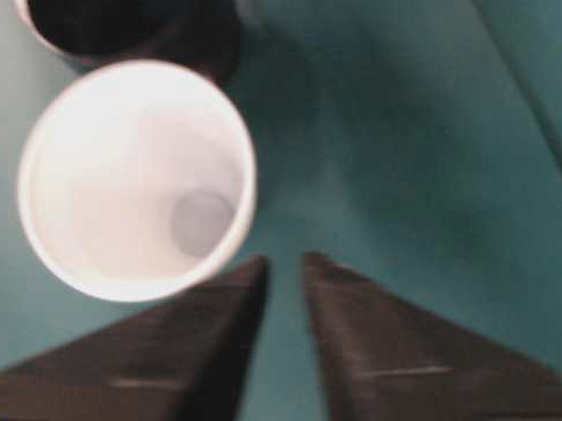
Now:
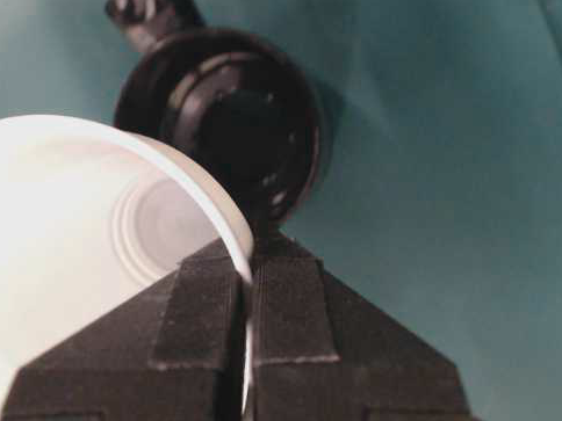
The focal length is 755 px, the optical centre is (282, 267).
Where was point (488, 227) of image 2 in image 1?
[407, 110]
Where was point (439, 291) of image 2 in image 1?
[360, 176]
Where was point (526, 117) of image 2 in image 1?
[438, 6]
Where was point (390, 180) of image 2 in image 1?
[311, 70]
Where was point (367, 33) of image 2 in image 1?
out of view
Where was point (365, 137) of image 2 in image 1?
[287, 32]
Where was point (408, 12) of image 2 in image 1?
out of view
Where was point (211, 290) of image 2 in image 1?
on the gripper
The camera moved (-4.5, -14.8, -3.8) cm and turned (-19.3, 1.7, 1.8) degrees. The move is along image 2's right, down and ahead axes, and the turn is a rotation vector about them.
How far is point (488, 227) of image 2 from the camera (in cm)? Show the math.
Same point in image 1: (407, 110)
Lens distortion: small
Corrected for the turn = (407, 110) rotated by (19.3, -1.7, -1.8) degrees = (390, -190)
Shift in y = -190 - 227 = -417 px
Pixels from centre = -190 - 267 = -457 px
Depth = (focal length · move down - pixels from centre · move ahead) / shift = (755 · (-14.8) - (-457) · (-3.8)) / (-417) = (-11174 - 1736.6) / (-417) = -12910.6 / (-417) = 31.0 cm
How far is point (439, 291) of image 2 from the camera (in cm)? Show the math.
Same point in image 1: (360, 176)
Lens distortion: small
Corrected for the turn = (360, 176) rotated by (19.3, -1.7, -1.8) degrees = (337, -106)
Shift in y = -106 - 291 = -397 px
Pixels from centre = -106 - 267 = -373 px
Depth = (focal length · move down - pixels from centre · move ahead) / shift = (755 · (-14.8) - (-373) · (-3.8)) / (-397) = (-11174 - 1417.4) / (-397) = -12591.4 / (-397) = 31.7 cm
